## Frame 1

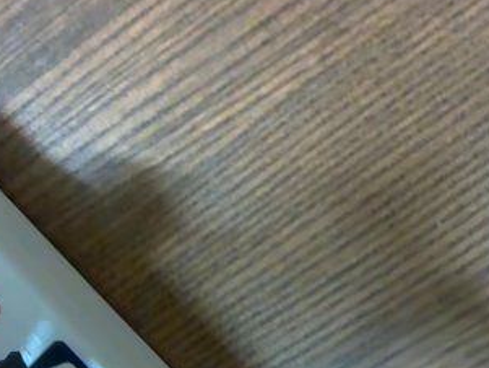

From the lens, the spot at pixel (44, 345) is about 0.107 m away.
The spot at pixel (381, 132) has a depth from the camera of 0.105 m.
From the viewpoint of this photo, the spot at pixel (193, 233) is 0.117 m away.
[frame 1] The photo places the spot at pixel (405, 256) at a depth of 0.104 m.
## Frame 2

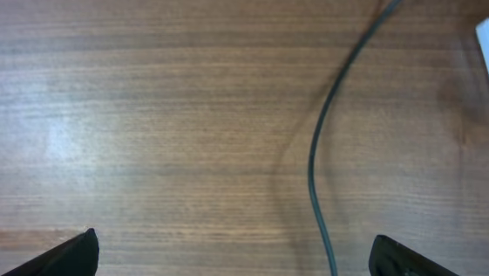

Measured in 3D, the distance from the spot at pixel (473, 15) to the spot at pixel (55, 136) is 0.348 m.
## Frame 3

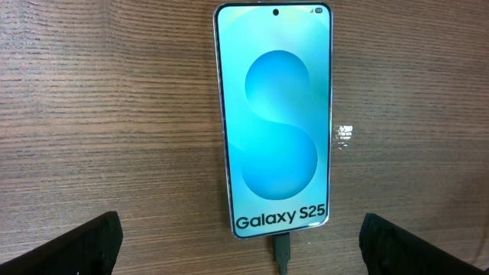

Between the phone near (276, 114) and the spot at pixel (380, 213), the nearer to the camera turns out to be the phone near (276, 114).
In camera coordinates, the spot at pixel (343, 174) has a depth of 0.183 m.
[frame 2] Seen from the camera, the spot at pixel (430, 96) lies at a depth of 0.228 m.
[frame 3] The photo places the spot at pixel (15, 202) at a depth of 0.139 m.
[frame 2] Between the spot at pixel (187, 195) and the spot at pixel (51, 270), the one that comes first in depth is the spot at pixel (51, 270).
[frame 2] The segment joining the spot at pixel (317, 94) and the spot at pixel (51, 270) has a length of 0.202 m.
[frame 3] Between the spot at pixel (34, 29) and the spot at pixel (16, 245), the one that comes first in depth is the spot at pixel (34, 29).
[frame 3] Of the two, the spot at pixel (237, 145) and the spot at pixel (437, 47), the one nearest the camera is the spot at pixel (237, 145).
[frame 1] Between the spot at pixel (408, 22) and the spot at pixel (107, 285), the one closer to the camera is the spot at pixel (408, 22).
